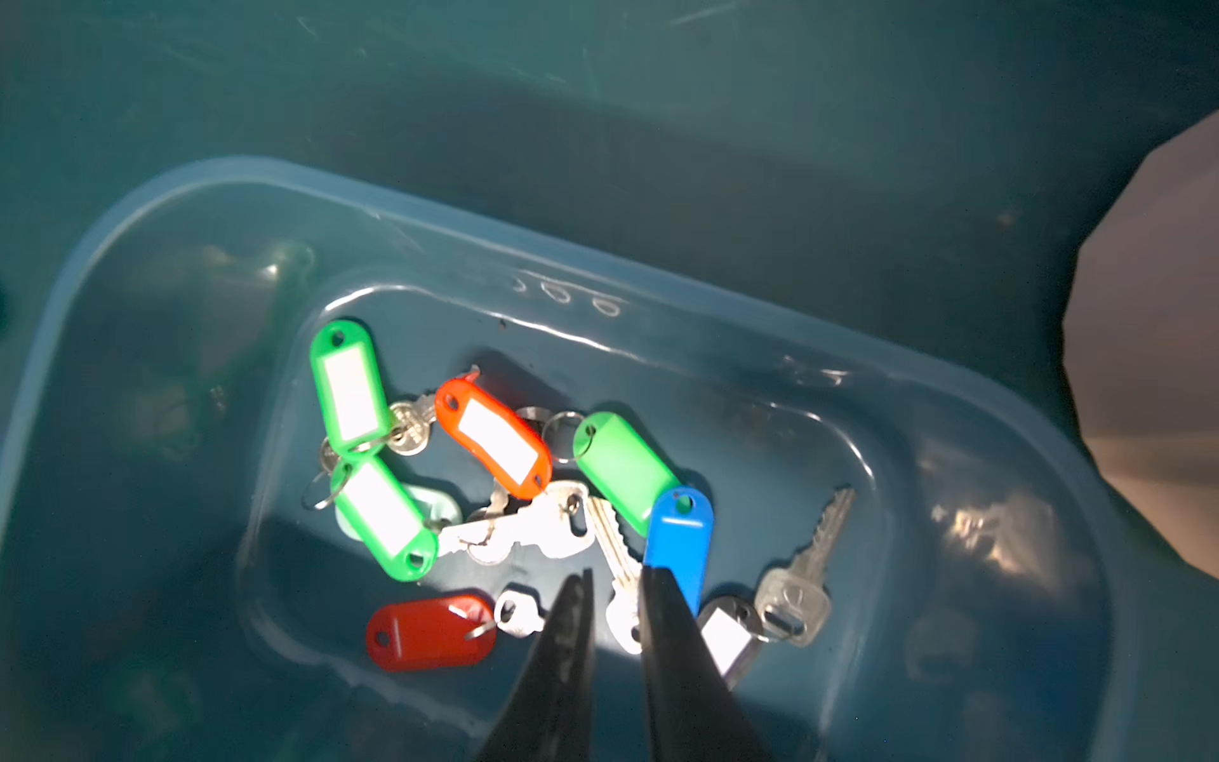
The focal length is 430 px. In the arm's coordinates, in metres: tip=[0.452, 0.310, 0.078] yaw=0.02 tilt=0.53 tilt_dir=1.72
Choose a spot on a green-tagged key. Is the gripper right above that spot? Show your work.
Green-tagged key: at (619, 464)
Going straight down, the gripper lands at: (633, 535)
Error right in the picture ≈ -0.006 m
Error up in the picture ≈ 0.024 m
Picture right, in the arm's axes = (cos(yaw), sin(yaw)) = (cos(0.02), sin(0.02)) = (1.000, 0.020)
Picture up, in the arm's axes = (-sin(yaw), cos(yaw)) = (-0.020, 1.000)
Move = error right · picture right + error up · picture up = -0.006 · (1.000, 0.020) + 0.024 · (-0.020, 1.000) = (-0.006, 0.024) m
New position = tip + move = (0.452, 0.310) + (-0.006, 0.024) = (0.446, 0.334) m
Distance to move = √((-0.006)² + 0.024²) = 0.025 m
Lined up (within 0.02 m)? 0.025 ≥ 0.02, so no
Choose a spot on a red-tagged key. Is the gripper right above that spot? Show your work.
Red-tagged key: at (433, 633)
Going straight down, the gripper lands at: (633, 535)
Error right in the picture ≈ -0.072 m
Error up in the picture ≈ -0.034 m
Picture right, in the arm's axes = (cos(yaw), sin(yaw)) = (cos(0.02), sin(0.02)) = (1.000, 0.020)
Picture up, in the arm's axes = (-sin(yaw), cos(yaw)) = (-0.020, 1.000)
Move = error right · picture right + error up · picture up = -0.072 · (1.000, 0.020) + (-0.034) · (-0.020, 1.000) = (-0.071, -0.035) m
New position = tip + move = (0.452, 0.310) + (-0.071, -0.035) = (0.381, 0.275) m
Distance to move = √((-0.071)² + (-0.035)²) = 0.079 m
Lined up (within 0.02 m)? 0.079 ≥ 0.02, so no
